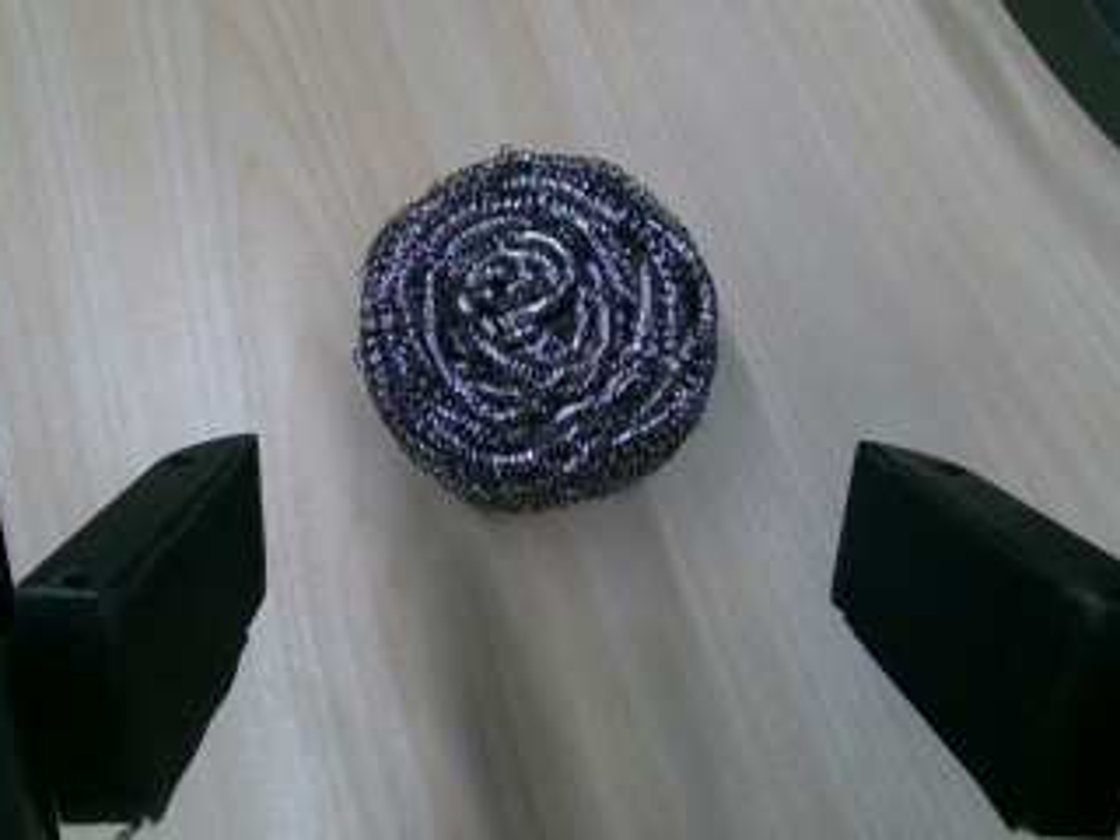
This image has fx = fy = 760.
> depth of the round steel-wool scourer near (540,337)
Around 11.2 centimetres.
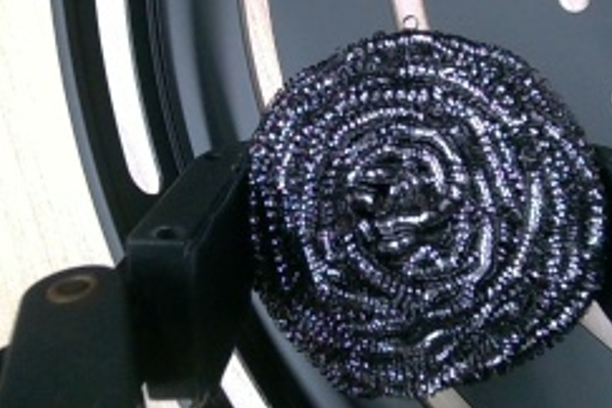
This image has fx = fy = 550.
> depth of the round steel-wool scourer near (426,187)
Around 7.0 centimetres.
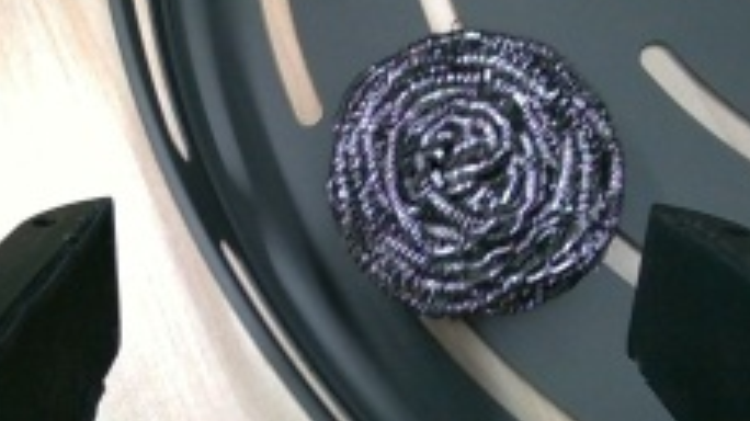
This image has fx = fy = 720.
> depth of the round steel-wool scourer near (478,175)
Around 13.0 centimetres.
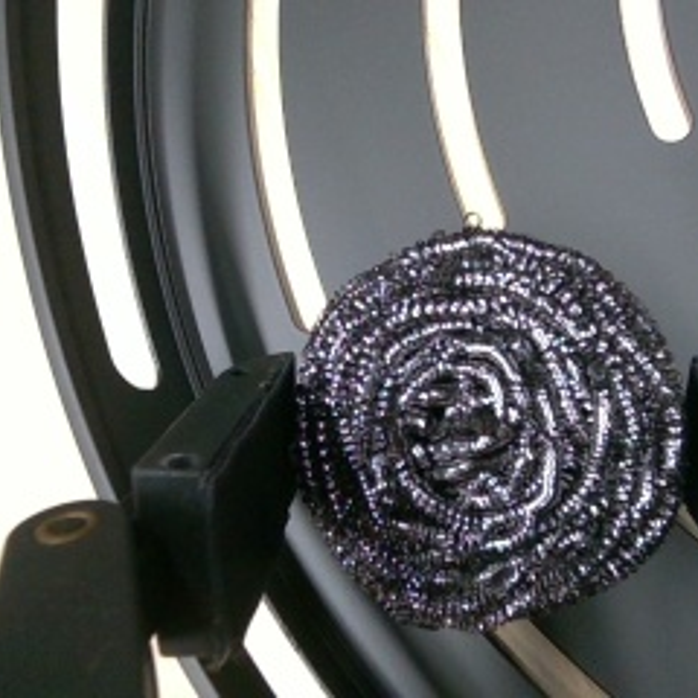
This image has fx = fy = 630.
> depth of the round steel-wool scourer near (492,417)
Around 7.2 centimetres.
